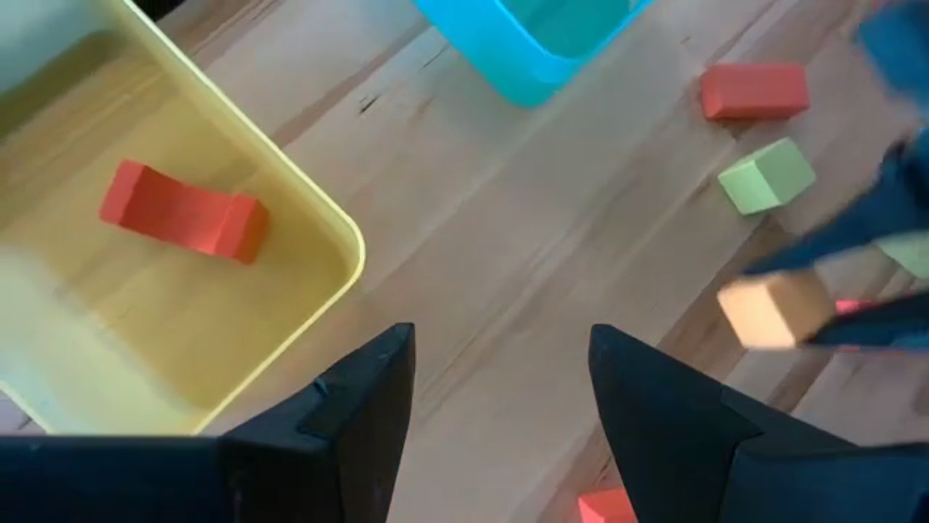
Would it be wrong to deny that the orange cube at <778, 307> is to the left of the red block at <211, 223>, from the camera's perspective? no
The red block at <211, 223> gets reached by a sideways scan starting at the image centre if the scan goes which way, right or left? left
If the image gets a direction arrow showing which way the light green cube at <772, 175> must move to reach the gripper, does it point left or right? left
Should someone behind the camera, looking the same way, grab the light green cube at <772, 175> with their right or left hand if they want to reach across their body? left
